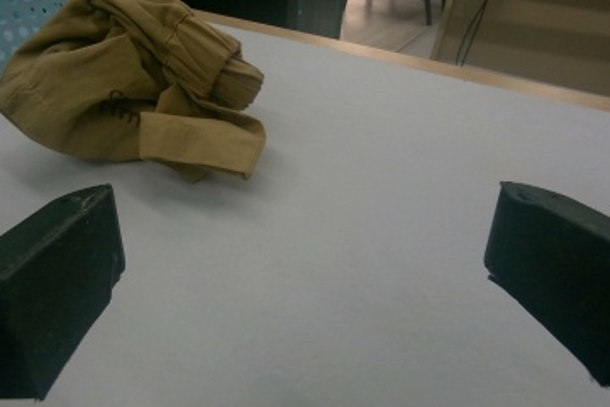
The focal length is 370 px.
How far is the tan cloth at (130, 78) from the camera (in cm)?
22.9
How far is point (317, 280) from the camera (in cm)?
19.3
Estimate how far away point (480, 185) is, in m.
0.256
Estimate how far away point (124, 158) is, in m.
0.264
